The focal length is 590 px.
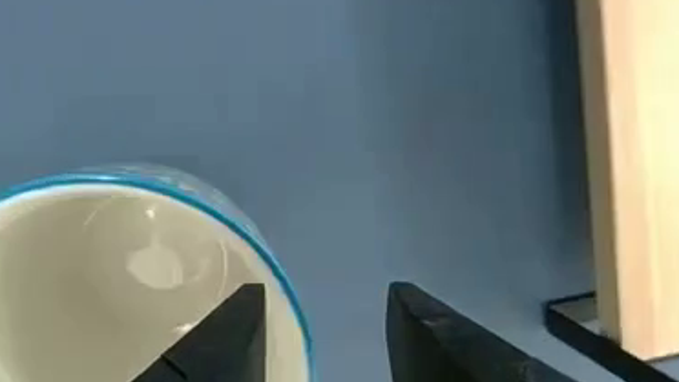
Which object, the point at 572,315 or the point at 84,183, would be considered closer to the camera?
the point at 84,183

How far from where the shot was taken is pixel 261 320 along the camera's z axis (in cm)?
9.1

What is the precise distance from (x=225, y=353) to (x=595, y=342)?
0.566 feet

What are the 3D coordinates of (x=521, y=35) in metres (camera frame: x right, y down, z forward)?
(0.064, -0.055, 0.222)

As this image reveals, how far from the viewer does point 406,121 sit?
0.217 m

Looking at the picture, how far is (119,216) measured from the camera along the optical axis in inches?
7.67

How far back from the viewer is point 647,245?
0.639ft

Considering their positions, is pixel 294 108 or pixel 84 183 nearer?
pixel 84 183

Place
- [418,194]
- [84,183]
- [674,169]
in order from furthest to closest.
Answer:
[418,194] → [674,169] → [84,183]

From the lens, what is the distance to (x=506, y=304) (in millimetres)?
233

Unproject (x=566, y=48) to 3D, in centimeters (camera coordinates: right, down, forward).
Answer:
(8.2, -5.1, 22.6)

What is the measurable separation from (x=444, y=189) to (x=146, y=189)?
0.138m

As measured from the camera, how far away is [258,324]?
0.286 ft

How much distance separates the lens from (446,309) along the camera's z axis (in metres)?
0.097

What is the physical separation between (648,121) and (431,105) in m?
0.068

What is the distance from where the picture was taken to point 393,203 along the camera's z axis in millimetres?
219

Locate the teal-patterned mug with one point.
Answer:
[77,300]

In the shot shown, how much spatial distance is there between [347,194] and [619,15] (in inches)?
3.94
